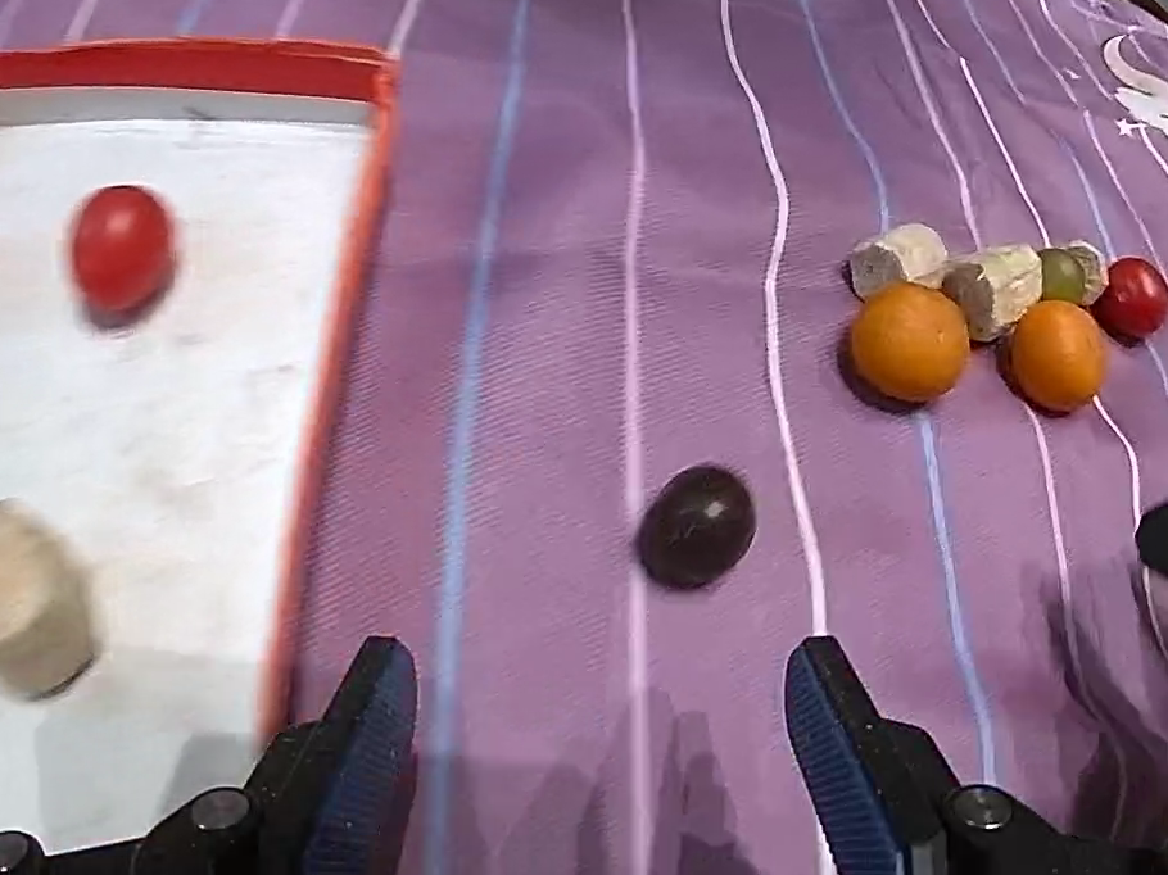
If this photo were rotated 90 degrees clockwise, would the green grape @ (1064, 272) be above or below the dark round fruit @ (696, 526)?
below

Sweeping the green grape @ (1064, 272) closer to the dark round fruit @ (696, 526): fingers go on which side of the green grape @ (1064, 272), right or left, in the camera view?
right

